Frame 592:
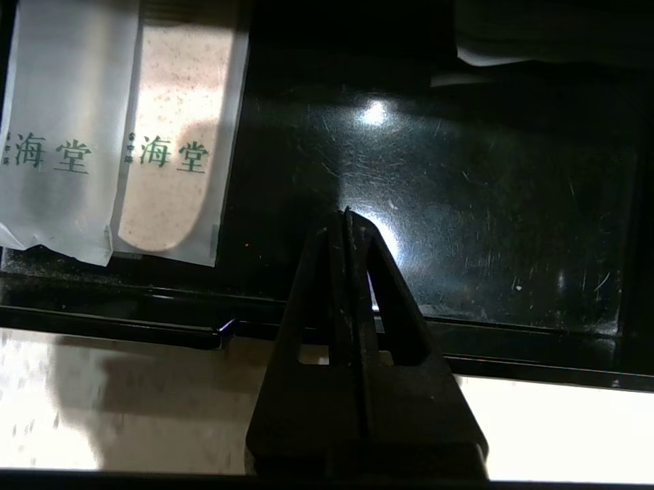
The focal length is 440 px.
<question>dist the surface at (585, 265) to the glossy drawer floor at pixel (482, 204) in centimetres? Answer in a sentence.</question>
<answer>The actual distance between the surface at (585, 265) and the glossy drawer floor at pixel (482, 204) is close to 4.5 centimetres.</answer>
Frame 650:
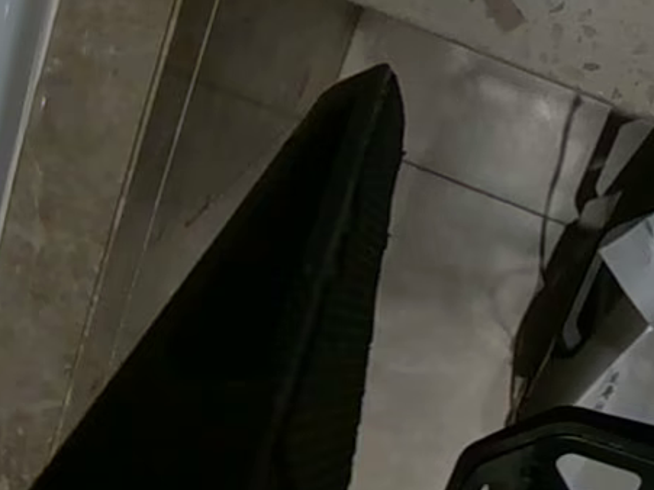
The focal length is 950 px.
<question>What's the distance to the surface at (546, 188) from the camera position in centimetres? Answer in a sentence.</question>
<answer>Seen from the camera, the surface at (546, 188) lies at a depth of 117.6 centimetres.</answer>
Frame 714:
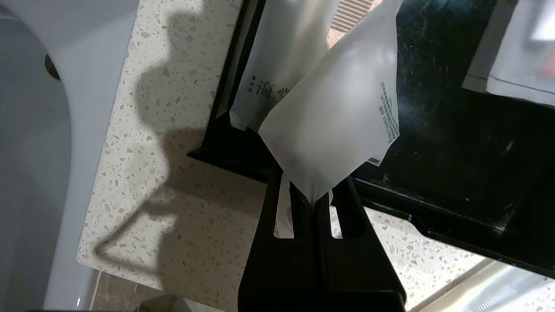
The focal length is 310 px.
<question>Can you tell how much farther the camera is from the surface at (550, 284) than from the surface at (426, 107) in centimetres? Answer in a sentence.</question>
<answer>The camera's distance to the surface at (550, 284) is greater than its distance to the surface at (426, 107) by 2.8 centimetres.</answer>
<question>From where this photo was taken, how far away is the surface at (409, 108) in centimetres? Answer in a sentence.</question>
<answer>Measured from the camera, the surface at (409, 108) is 18.3 centimetres away.</answer>
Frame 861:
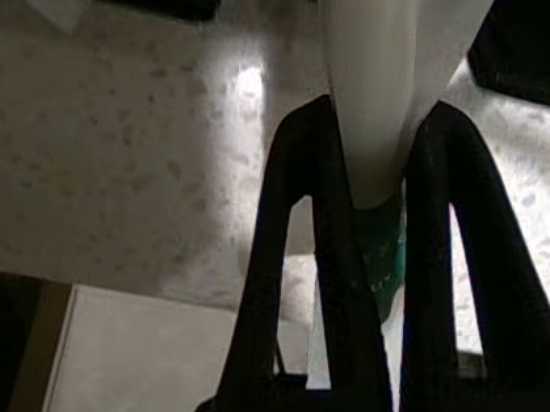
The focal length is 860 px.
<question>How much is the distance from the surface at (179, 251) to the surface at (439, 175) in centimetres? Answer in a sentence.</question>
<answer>In the real scene, the surface at (179, 251) and the surface at (439, 175) are separated by 12.3 centimetres, point to point.</answer>
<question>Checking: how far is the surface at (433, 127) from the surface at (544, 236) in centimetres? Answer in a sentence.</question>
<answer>distance from the surface at (433, 127) to the surface at (544, 236) is roughly 11.6 centimetres</answer>
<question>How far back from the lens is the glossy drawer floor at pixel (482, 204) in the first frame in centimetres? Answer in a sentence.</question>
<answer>The z-distance from the camera to the glossy drawer floor at pixel (482, 204) in the first frame is 16.9 centimetres.</answer>
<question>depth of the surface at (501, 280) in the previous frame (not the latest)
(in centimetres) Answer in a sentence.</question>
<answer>The surface at (501, 280) in the previous frame (not the latest) has a depth from the camera of 21.1 centimetres.</answer>
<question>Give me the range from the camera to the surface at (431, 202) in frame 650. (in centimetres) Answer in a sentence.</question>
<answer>The range from the camera to the surface at (431, 202) in frame 650 is 121.5 centimetres.</answer>
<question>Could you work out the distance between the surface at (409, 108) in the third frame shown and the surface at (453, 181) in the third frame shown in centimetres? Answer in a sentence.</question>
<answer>The distance of the surface at (409, 108) in the third frame shown from the surface at (453, 181) in the third frame shown is about 5.5 centimetres.</answer>
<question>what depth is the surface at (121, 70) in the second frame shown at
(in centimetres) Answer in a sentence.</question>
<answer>Measured from the camera, the surface at (121, 70) in the second frame shown is 53.3 centimetres away.</answer>
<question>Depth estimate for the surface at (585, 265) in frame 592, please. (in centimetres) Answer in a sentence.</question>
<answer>Relative to the camera, the surface at (585, 265) in frame 592 sits at a depth of 17.0 centimetres.</answer>
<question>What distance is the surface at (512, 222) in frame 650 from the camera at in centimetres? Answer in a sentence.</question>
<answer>In camera coordinates, the surface at (512, 222) in frame 650 has a depth of 120.2 centimetres.</answer>
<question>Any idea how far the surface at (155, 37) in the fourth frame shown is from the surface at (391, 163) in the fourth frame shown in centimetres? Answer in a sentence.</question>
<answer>A string stretched from the surface at (155, 37) in the fourth frame shown to the surface at (391, 163) in the fourth frame shown would measure 8.0 centimetres.</answer>
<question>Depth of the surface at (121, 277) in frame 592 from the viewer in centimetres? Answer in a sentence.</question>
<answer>The surface at (121, 277) in frame 592 sits 15.3 centimetres from the camera.</answer>
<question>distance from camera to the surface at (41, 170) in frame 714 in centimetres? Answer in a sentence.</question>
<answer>The surface at (41, 170) in frame 714 sits 80.0 centimetres from the camera.</answer>
